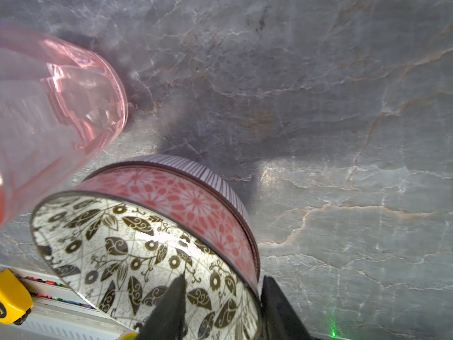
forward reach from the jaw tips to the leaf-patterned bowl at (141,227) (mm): 53
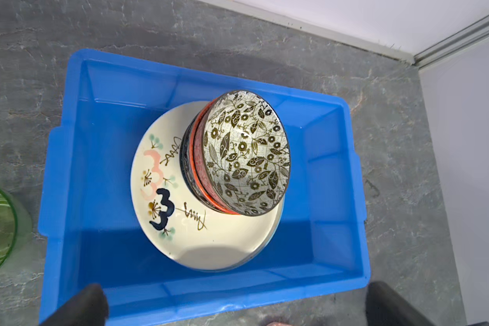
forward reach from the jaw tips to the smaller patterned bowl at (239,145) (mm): 218
